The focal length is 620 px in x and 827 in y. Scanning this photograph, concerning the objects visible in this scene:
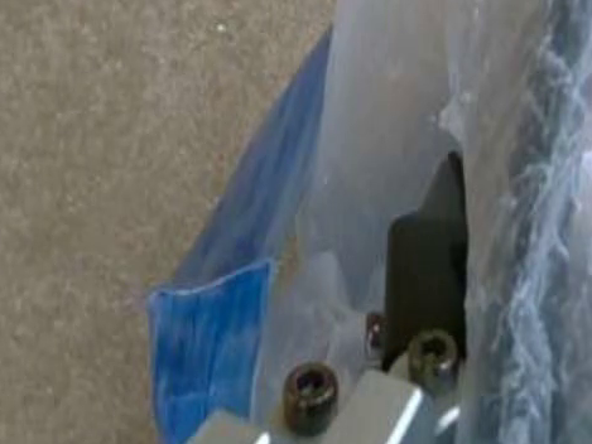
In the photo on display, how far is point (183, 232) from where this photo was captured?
0.418 m

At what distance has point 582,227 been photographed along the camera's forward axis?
9.1 cm

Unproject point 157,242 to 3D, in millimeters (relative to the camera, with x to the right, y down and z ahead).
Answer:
(-85, 10, 416)

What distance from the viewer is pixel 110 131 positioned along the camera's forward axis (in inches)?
16.71

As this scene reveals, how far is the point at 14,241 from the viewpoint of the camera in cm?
41.0

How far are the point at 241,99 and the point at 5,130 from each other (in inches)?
5.63

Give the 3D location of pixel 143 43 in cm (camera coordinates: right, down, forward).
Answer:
(-9.8, -8.9, 43.4)

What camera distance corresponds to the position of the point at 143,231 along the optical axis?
1.365 feet

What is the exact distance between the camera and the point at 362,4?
16.0 cm

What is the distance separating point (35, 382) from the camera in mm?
398

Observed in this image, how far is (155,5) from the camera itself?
0.439 m

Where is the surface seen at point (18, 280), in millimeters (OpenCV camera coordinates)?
(-163, 26, 406)

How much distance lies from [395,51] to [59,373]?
0.313 m

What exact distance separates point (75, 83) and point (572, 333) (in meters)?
0.392

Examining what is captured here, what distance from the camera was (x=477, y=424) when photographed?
3.53 inches
